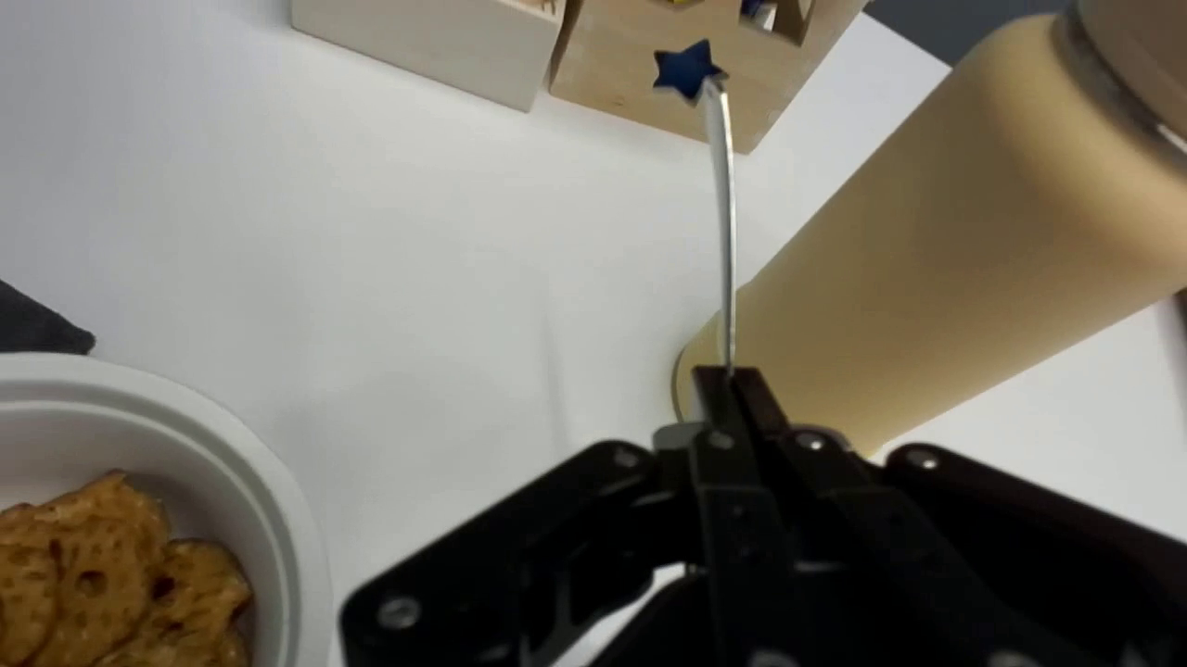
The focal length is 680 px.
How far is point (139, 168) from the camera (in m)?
0.289
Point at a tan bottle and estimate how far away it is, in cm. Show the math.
Pixel: (909, 250)
Edges: (921, 106), (1053, 353)
Size in pixels = √((1053 - 921)² + (353 - 106)²) = 280 px
Actual size ≈ 8.7 cm
Depth = focal length · actual size / size in pixels = 680 · 8.7 / 280 = 21.1 cm
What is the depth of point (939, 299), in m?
0.208
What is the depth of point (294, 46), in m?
0.350
